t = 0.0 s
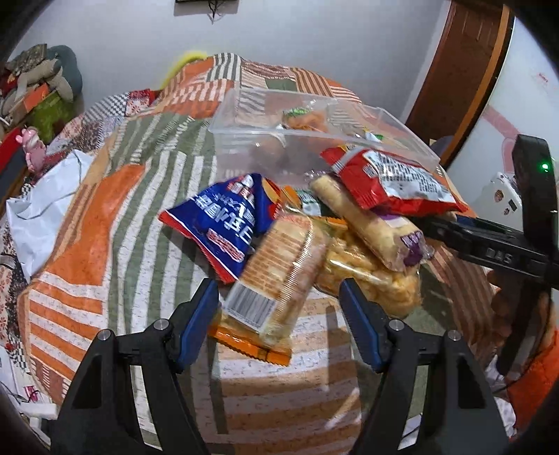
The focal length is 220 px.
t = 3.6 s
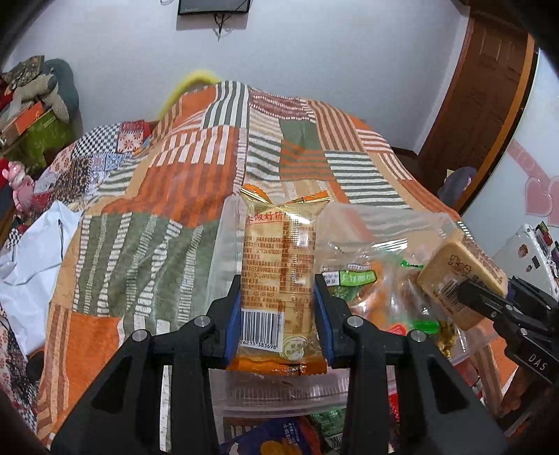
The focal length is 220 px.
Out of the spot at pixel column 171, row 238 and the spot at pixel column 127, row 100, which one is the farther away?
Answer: spot at pixel column 127, row 100
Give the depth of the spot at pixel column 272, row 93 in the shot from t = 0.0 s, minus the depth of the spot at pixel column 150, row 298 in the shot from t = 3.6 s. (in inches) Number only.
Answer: 4.5
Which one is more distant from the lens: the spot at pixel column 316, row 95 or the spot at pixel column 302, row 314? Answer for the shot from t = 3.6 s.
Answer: spot at pixel column 316, row 95
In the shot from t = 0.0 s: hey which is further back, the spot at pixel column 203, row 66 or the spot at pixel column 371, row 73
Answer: spot at pixel column 371, row 73
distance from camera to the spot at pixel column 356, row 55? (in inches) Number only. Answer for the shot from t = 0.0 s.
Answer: 49.8
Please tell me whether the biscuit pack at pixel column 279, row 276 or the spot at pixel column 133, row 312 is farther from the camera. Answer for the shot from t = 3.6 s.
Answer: spot at pixel column 133, row 312
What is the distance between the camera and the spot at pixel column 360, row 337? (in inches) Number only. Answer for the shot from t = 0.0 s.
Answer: 3.0
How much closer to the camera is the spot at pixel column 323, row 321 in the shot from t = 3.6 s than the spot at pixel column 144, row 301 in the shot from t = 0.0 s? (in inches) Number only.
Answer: 1.8
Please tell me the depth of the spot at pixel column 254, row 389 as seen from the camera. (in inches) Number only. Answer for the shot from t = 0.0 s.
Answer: 3.9
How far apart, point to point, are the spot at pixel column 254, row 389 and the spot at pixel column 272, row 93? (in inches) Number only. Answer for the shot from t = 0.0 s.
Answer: 13.2
